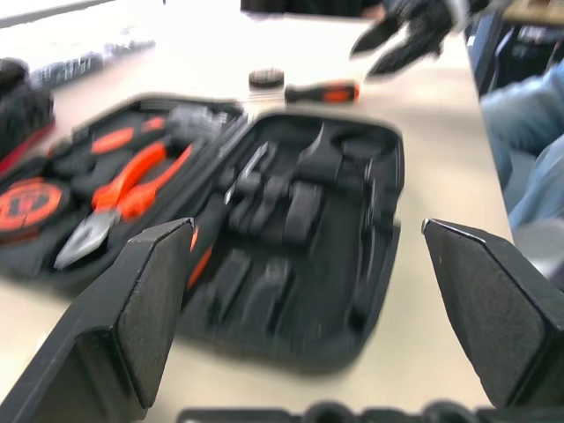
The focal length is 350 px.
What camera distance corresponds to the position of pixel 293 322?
181mm

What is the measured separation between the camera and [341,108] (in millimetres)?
406

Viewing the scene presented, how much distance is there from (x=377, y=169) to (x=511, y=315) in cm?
20.8

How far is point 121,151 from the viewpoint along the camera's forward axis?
29.0 centimetres

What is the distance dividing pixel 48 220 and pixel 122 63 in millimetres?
430

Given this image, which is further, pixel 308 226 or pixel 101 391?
pixel 308 226

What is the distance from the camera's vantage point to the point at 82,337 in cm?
5.7

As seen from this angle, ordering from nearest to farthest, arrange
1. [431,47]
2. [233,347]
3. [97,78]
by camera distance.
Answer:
[233,347] < [431,47] < [97,78]

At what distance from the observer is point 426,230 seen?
10.2 cm

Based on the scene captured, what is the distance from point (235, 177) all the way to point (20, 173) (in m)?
0.166

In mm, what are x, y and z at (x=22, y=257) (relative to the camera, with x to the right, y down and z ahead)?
(-151, 25, 203)

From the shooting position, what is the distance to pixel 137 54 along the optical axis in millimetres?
592

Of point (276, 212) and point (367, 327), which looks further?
point (276, 212)

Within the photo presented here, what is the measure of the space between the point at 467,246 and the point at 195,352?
144 millimetres

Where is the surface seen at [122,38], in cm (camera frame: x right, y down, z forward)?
(-26.9, -30.2, 58.8)

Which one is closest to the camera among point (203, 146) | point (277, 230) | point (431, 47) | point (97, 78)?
point (277, 230)

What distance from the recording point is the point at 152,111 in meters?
0.359

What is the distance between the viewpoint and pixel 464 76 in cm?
48.5

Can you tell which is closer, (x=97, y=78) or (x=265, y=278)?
(x=265, y=278)

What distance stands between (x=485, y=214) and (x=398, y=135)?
0.093 metres

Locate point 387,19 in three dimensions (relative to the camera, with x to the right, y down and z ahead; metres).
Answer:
(0.126, -0.229, 0.403)

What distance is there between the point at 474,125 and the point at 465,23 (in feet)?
0.343

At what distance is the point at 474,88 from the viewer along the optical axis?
448 mm
